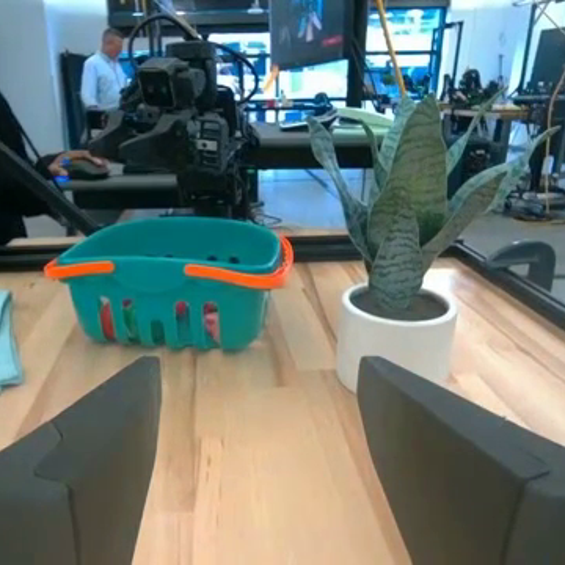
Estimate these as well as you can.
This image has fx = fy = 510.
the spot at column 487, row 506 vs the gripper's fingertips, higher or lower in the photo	lower
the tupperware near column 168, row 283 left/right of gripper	left
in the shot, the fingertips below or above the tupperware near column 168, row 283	below
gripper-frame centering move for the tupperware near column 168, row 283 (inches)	2.3 left / 4.2 down
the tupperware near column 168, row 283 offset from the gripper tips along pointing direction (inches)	13.4
